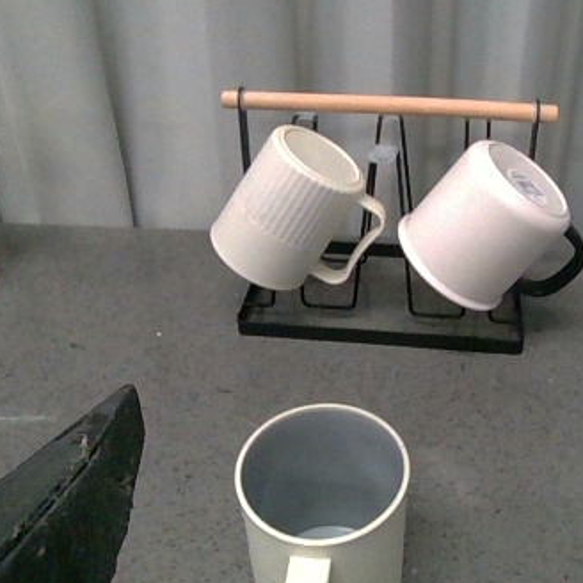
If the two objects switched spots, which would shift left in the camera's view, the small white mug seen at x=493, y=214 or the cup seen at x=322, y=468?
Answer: The small white mug
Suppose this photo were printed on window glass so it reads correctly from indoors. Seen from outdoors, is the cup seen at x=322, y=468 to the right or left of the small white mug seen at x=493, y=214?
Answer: Right
